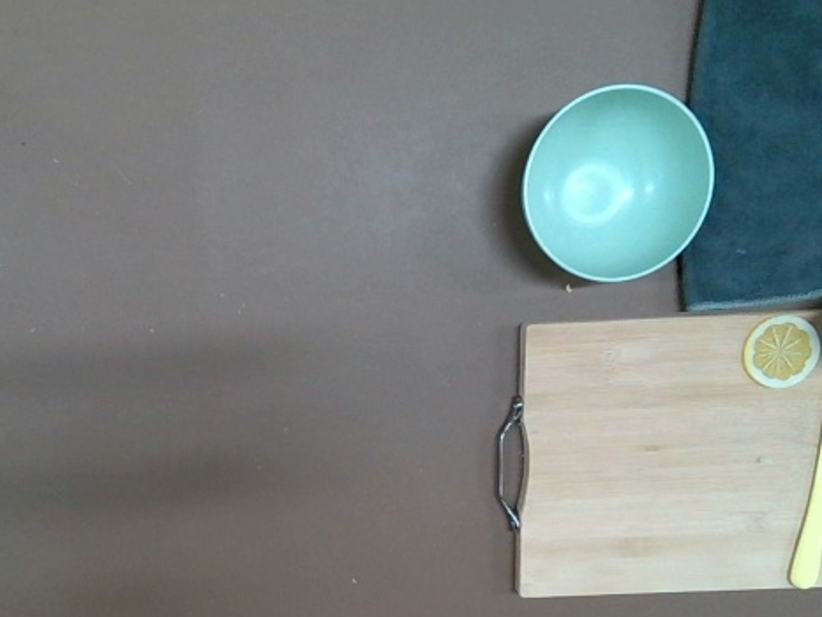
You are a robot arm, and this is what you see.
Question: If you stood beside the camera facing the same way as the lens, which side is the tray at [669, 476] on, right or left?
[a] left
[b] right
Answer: b

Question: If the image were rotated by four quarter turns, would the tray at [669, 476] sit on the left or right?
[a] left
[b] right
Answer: b

